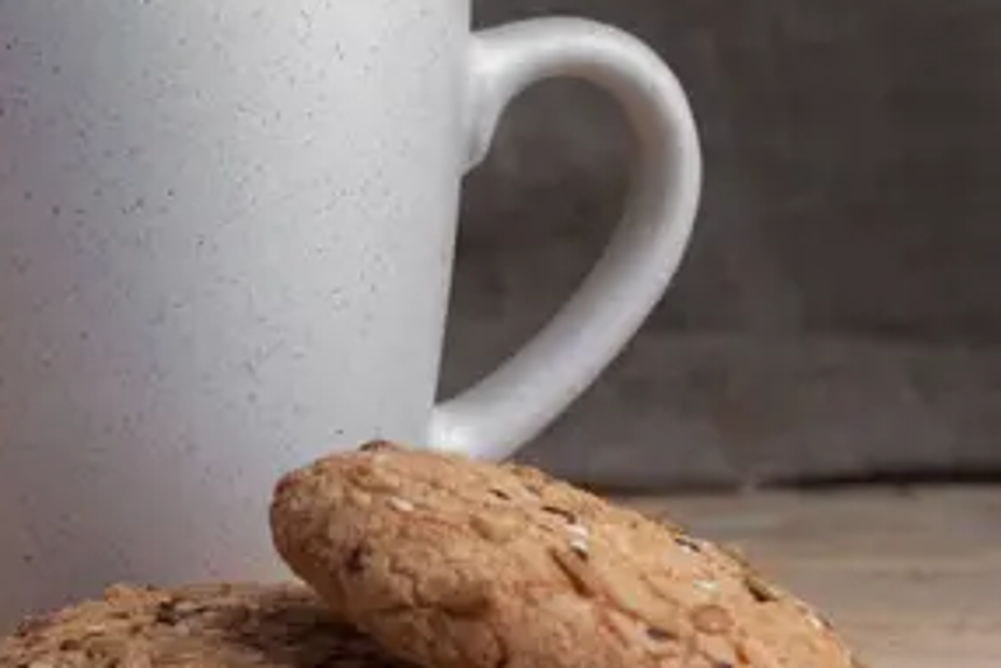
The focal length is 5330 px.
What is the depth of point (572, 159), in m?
0.86
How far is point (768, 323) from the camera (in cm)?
86.2
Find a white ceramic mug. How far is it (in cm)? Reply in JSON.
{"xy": [173, 218], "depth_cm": 67.0}
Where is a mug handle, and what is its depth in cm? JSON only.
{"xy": [624, 253], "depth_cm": 72.1}
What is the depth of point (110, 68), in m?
0.67
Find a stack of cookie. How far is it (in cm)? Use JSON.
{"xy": [435, 655], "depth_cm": 61.7}
